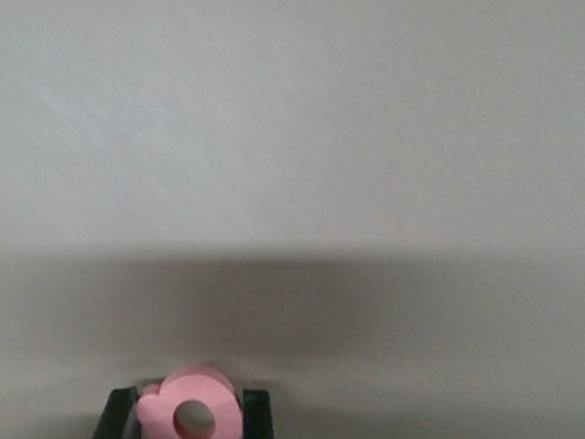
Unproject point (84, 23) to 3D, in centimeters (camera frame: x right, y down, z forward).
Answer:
(-6.4, -6.0, 17.2)

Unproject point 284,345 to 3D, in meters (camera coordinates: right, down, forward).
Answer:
(-0.003, 0.039, 0.184)

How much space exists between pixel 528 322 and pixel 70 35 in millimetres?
167

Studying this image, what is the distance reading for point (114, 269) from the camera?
176mm

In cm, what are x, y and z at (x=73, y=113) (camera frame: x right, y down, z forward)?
(-6.7, -3.3, 17.3)

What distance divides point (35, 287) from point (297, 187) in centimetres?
8.6

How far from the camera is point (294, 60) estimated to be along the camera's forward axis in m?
0.18

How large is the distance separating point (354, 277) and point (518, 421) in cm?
6.9

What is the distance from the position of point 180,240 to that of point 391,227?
0.214ft

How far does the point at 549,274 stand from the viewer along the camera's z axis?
19.4 centimetres

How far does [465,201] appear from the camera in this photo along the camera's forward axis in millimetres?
190

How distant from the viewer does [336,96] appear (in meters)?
0.18

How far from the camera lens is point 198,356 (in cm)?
18.1

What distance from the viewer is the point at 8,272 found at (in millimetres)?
172

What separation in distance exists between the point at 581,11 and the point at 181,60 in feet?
0.41

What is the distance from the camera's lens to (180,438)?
0.494 ft

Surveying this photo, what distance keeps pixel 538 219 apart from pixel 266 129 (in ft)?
0.29

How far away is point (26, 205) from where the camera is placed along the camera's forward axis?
17.2cm
